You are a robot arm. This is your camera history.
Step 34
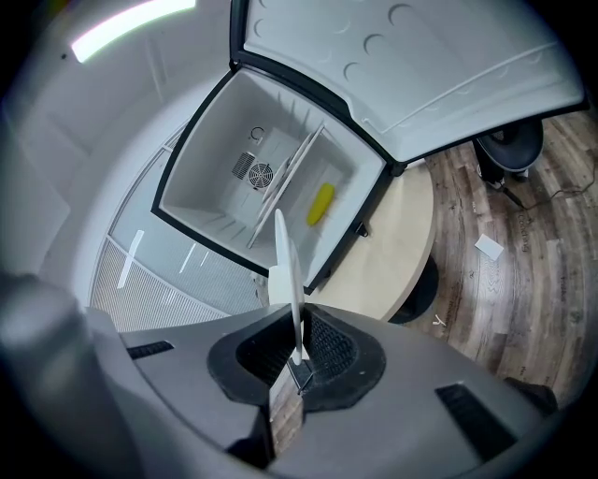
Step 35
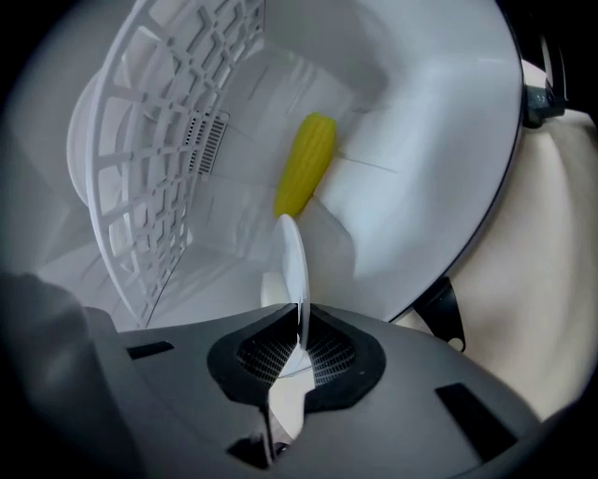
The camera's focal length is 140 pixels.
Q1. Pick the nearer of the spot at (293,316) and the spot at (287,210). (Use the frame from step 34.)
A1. spot at (293,316)

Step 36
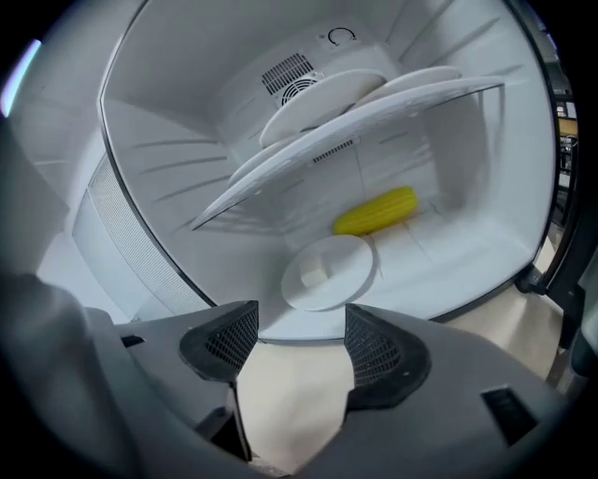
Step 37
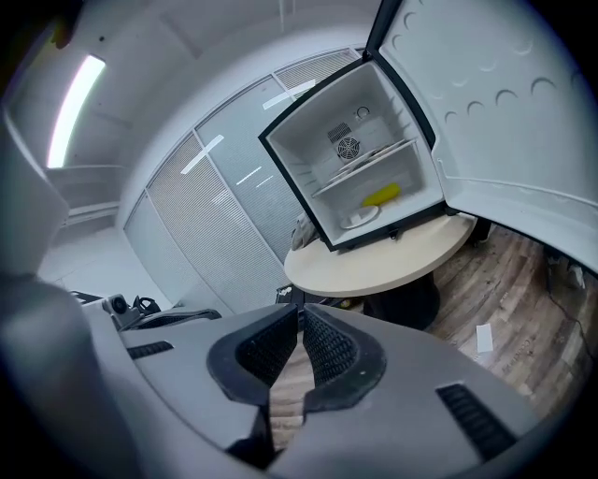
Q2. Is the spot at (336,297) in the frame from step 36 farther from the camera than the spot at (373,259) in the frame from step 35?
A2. yes

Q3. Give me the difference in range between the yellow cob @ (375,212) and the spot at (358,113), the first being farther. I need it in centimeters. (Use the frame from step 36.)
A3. 15.5

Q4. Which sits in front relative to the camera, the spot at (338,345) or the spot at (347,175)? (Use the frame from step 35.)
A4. spot at (338,345)

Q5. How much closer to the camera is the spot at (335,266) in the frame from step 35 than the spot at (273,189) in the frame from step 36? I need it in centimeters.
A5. 16.7

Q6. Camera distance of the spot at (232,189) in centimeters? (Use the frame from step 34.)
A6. 45.0

